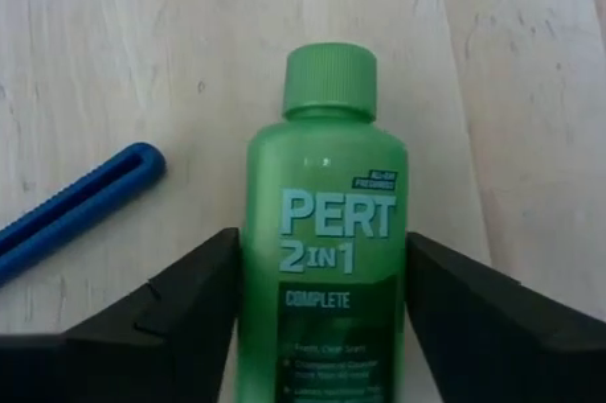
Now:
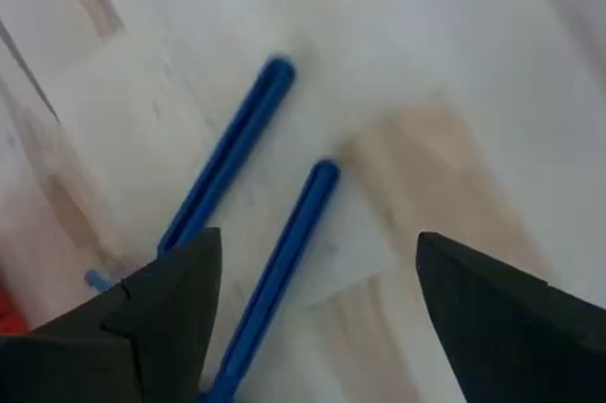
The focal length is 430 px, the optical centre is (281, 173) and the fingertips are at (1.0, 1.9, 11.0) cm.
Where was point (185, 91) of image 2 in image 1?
[12, 131]
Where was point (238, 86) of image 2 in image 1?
[88, 155]
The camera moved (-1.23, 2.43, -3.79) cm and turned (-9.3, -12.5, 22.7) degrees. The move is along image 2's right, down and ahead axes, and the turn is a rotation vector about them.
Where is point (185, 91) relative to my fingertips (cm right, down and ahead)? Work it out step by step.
Same point in image 1: (12, 131)
Lens distortion: small
With the camera's turn undone = (12, 131) rotated by (9.3, 12.5, -22.7) degrees = (116, 150)
Disparity in x = 116 - 185 = -69 px
Pixels from centre = 116 - 281 = -165 px
Depth = (focal length · move right - pixels from centre · move ahead) / disparity = (430 · (-1.23) - (-165) · (-3.79)) / (-69) = (-528.9 - 625.35) / (-69) = -1154.25 / (-69) = 16.7 cm
Right of the camera = (x - centre x) · depth / focal length = (185 - 281) · 16.7 / 430 = -3.7 cm
Down from the camera = (y - centre y) · depth / focal length = (91 - 173) · 16.7 / 430 = -3.2 cm
Offset = (right, down, depth) - fingertips = (-3.7, -3.2, 16.7) - (1.0, 1.9, 11.0) = (-4.7, -5.1, 5.7) cm
Would the fingertips close on that exact spot? no
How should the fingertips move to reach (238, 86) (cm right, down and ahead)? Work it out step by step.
Same point in image 1: (88, 155)
Lens distortion: small
With the camera's turn undone = (88, 155) rotated by (9.3, 12.5, -22.7) degrees = (183, 143)
Disparity in y = 143 - 86 = 57 px
Pixels from centre = 143 - 173 = -30 px
Depth = (focal length · move down - pixels from centre · move ahead) / disparity = (430 · 2.43 - (-30) · (-3.79)) / 57 = (1044.9 - 113.7) / 57 = 931.2 / 57 = 16.3 cm
Right of the camera = (x - centre x) · depth / focal length = (238 - 281) · 16.3 / 430 = -1.6 cm
Down from the camera = (y - centre y) · depth / focal length = (86 - 173) · 16.3 / 430 = -3.3 cm
Offset = (right, down, depth) - fingertips = (-1.6, -3.3, 16.3) - (1.0, 1.9, 11.0) = (-2.6, -5.2, 5.3) cm
Would the fingertips close on that exact spot? no
